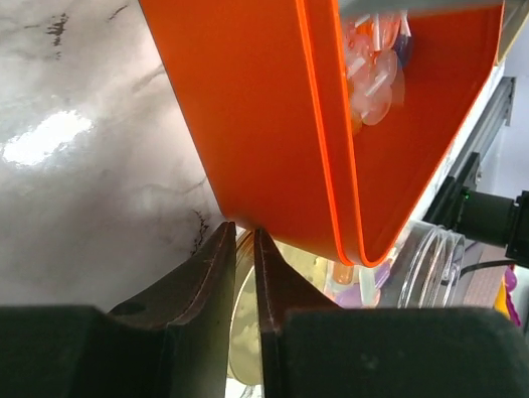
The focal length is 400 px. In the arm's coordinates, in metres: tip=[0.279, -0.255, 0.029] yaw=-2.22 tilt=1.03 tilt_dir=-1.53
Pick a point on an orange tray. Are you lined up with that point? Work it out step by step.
Orange tray: at (242, 16)
Where the gripper would land if it went straight down: (243, 237)
Offset right in the image ~ -0.033 m
Offset up in the image ~ 0.073 m
Image right, in the arm's axes = (cos(yaw), sin(yaw)) = (cos(-2.22), sin(-2.22)) = (-0.605, -0.797)
Image up, in the arm's axes = (-sin(yaw), cos(yaw)) = (0.797, -0.605)
Move = offset right * image right + offset up * image up = -0.033 * (-0.605, -0.797) + 0.073 * (0.797, -0.605) = (0.078, -0.018) m
Goal = tip + move = (0.279, -0.255) + (0.078, -0.018) = (0.357, -0.273) m
Distance to move = sqrt(0.078**2 + (-0.018)**2) = 0.080 m
Lined up (within 0.02 m)? 0.080 >= 0.02, so no
